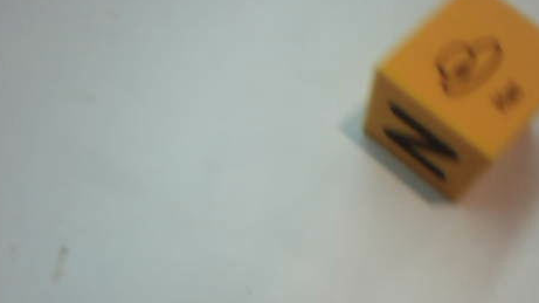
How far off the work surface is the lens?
20.0 centimetres

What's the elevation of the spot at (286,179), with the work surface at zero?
0.0 centimetres

